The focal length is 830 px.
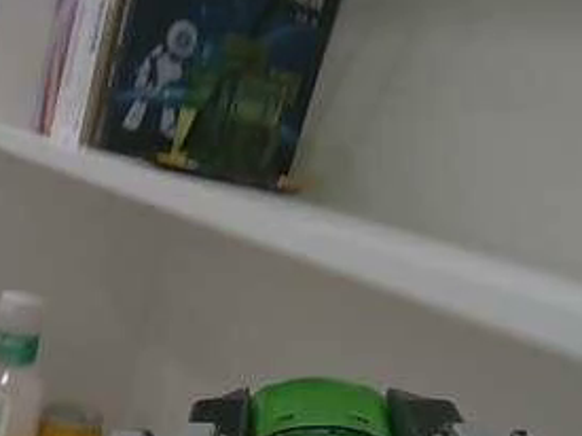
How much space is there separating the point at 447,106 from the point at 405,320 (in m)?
0.173

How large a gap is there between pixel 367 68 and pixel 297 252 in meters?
0.360

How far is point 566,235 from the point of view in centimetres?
56.6

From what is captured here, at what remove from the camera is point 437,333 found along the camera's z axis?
2.080ft

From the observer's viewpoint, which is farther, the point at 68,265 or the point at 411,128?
the point at 68,265

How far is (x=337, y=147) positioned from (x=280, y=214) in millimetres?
328

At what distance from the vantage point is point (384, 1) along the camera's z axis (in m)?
0.724

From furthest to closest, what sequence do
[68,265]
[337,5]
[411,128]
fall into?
1. [68,265]
2. [337,5]
3. [411,128]

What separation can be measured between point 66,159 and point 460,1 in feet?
1.087

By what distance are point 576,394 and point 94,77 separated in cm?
45.7

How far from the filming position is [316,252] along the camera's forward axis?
1.303ft

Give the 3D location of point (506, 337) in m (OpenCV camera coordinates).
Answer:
(0.153, 0.085, 0.587)

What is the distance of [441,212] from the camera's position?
0.649 meters

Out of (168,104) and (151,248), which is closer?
(168,104)

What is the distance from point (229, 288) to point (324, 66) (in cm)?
24.0

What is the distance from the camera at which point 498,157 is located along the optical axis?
615 millimetres

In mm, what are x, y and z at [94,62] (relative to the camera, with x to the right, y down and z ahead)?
(-169, -133, 710)

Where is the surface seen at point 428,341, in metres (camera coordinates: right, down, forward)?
(0.106, 0.096, 0.640)

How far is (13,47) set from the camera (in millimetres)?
778

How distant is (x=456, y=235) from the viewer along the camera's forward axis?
0.635m

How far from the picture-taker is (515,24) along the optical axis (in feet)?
2.032

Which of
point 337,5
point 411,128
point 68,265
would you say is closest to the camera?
point 411,128
